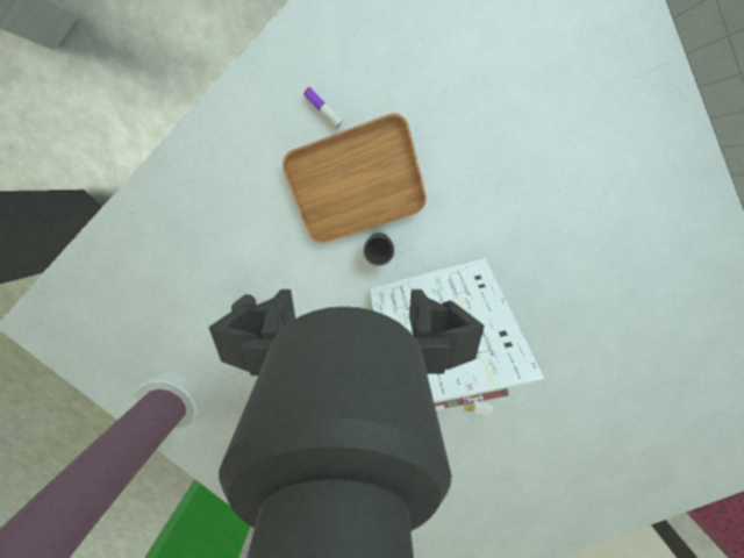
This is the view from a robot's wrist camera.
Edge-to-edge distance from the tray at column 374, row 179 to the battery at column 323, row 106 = 0.2 in
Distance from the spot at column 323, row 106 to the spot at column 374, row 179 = 3.4 in
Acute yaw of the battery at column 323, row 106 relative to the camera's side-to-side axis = 44°
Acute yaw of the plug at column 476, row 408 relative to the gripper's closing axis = 5°
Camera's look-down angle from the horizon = 71°
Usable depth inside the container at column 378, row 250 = 1.0 in
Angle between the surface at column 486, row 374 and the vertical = 37°
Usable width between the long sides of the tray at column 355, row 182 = 3.8 in
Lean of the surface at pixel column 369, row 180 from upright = 90°
